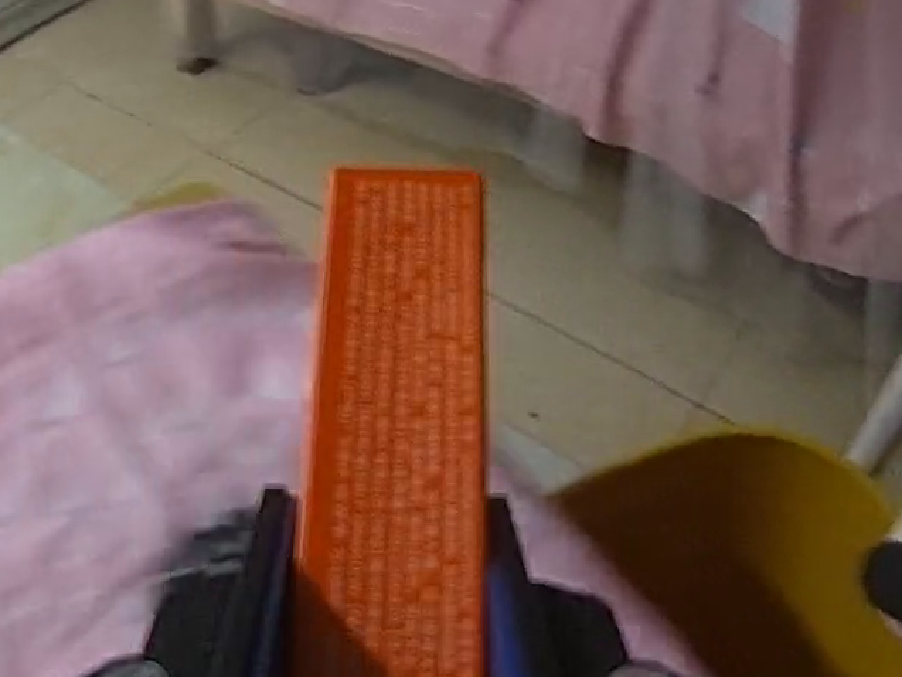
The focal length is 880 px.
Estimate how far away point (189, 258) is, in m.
0.313
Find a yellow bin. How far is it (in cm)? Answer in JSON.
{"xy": [741, 534], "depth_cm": 44.1}
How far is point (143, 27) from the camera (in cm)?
201.0
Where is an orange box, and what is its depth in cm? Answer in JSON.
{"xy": [387, 616], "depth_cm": 10.0}
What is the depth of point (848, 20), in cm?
95.4
